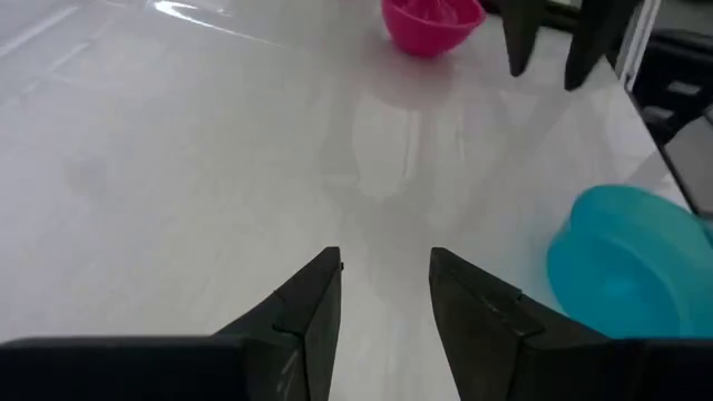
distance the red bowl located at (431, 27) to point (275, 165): 9 in.
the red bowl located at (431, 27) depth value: 14 in.
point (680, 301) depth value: 10 in.
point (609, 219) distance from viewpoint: 10 in.
